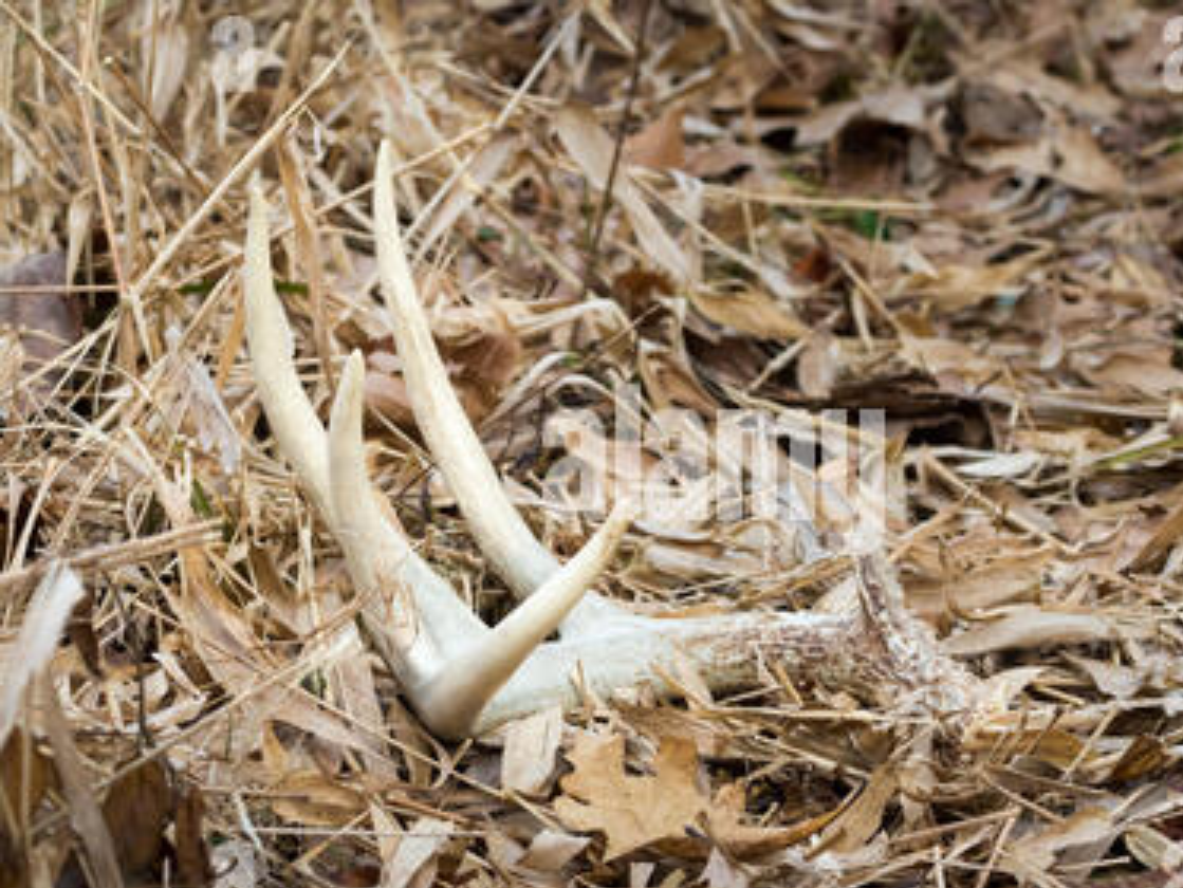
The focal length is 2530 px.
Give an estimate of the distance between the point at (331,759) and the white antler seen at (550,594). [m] 0.130 m.
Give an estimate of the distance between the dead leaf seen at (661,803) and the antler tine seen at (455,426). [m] 0.223 m.
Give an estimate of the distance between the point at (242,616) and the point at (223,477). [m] 0.090 m.
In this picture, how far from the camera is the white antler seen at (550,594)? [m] 1.046 m.
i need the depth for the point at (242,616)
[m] 1.133 m.
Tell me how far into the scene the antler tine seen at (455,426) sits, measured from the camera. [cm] 116.5 cm.
